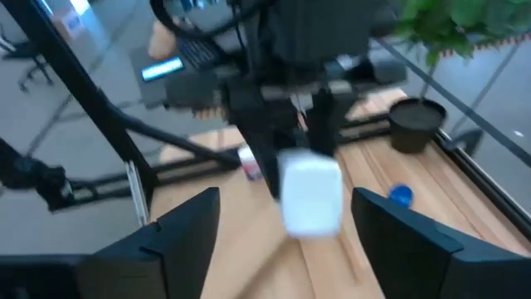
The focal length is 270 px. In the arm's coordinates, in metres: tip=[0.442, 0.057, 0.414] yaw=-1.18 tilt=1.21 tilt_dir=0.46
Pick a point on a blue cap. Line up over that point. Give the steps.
Blue cap: pixel (401, 194)
Where the gripper would land: below the picture
Offset right in the picture ≈ 0.174 m
Offset up in the picture ≈ 0.234 m
Picture right, in the arm's axes = (cos(yaw), sin(yaw)) = (cos(-1.18), sin(-1.18)) = (0.381, -0.925)
Picture up, in the arm's axes = (-sin(yaw), cos(yaw)) = (0.925, 0.381)
Move = offset right × picture right + offset up × picture up = 0.174 × (0.381, -0.925) + 0.234 × (0.925, 0.381) = (0.283, -0.072) m
Goal = tip + move = (0.442, 0.057) + (0.283, -0.072) = (0.725, -0.015) m
Length of the move = √(0.283² + (-0.072)²) = 0.292 m
Already lined up (within 0.02 m)? 0.292 ≥ 0.02, so no
